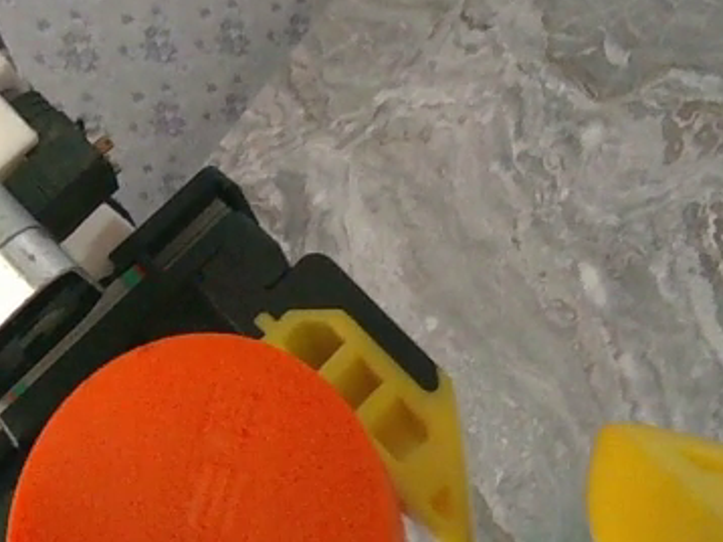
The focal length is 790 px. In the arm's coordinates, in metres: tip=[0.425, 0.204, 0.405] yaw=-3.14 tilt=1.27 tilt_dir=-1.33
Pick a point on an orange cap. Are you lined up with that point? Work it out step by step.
Orange cap: pixel (207, 504)
Going straight down, the gripper lands at: (294, 486)
Error right in the picture ~ -0.010 m
Error up in the picture ~ -0.002 m
Picture right, in the arm's axes = (cos(yaw), sin(yaw)) = (cos(-3.14), sin(-3.14)) = (-1.000, -0.002)
Picture up, in the arm's axes = (-sin(yaw), cos(yaw)) = (0.002, -1.000)
Move = error right * picture right + error up * picture up = -0.010 * (-1.000, -0.002) + (-0.002) * (0.002, -1.000) = (0.010, 0.002) m
Target = tip + move = (0.425, 0.204) + (0.010, 0.002) = (0.435, 0.206) m
Length of the move = sqrt(0.010**2 + 0.002**2) = 0.010 m
Lined up (within 0.02 m)? 0.010 < 0.02, so yes
